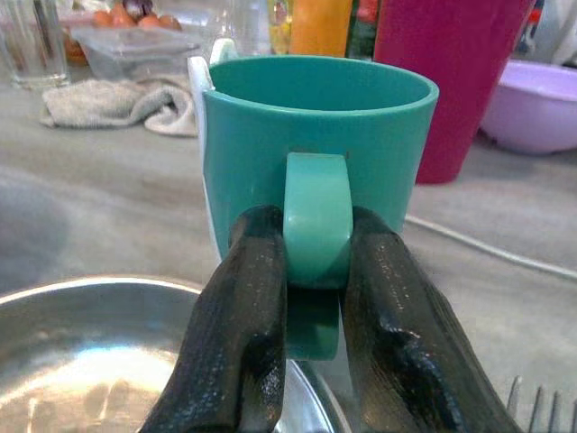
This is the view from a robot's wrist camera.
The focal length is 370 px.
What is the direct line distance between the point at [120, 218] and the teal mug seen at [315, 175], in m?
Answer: 0.175 m
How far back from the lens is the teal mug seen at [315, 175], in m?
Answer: 0.090 m
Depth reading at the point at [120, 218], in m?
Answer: 0.225 m
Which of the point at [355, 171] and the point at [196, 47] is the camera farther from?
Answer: the point at [196, 47]
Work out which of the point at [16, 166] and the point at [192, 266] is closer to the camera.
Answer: the point at [192, 266]
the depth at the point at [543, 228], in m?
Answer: 0.239 m
